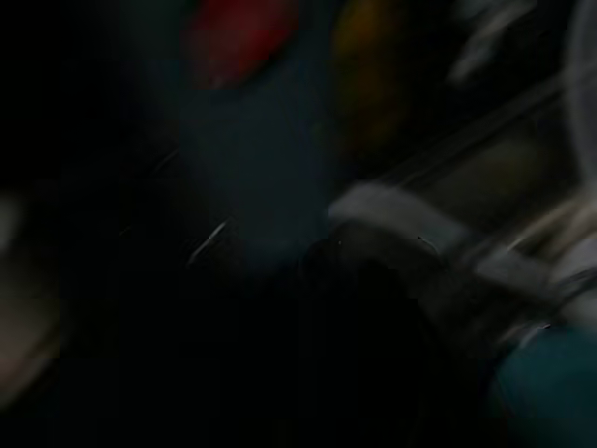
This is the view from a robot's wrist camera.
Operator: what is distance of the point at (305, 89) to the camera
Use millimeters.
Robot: About 180 mm.
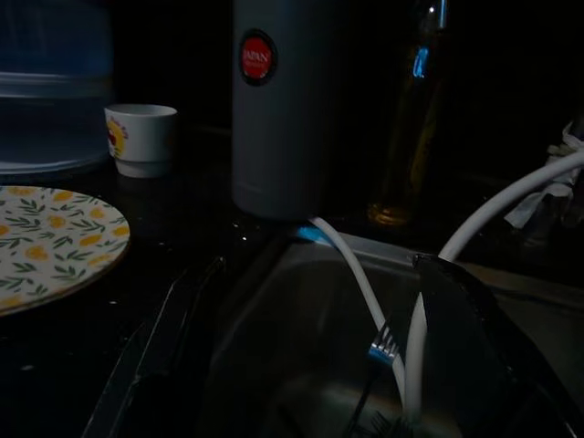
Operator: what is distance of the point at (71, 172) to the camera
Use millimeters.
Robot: About 450 mm.
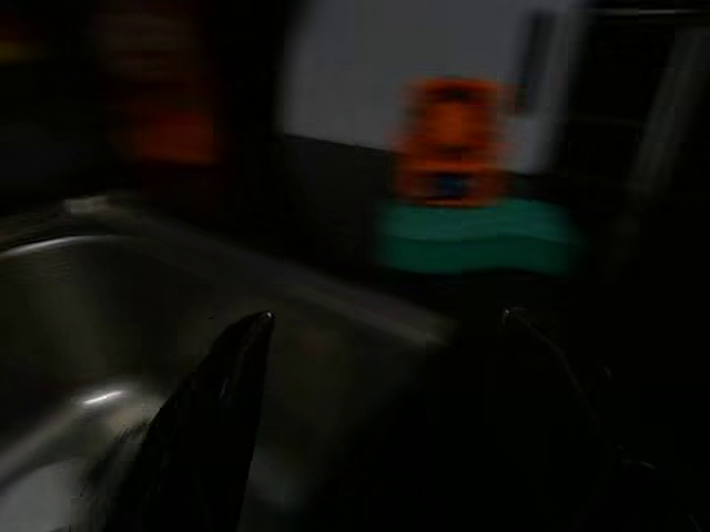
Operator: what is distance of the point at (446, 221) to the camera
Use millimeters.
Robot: About 297 mm.
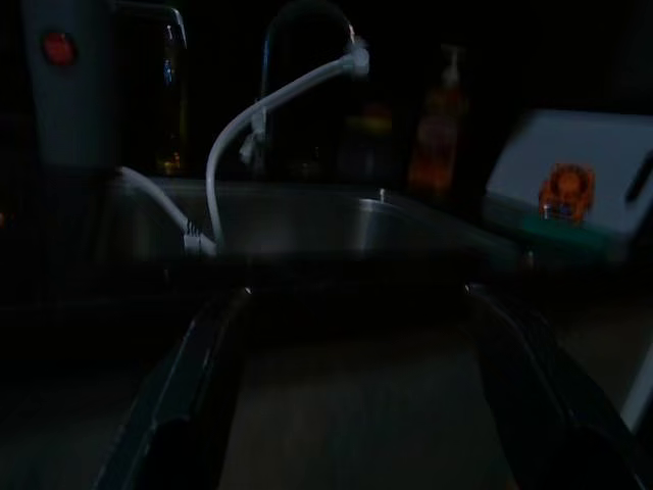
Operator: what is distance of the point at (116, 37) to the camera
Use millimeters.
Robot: About 575 mm.
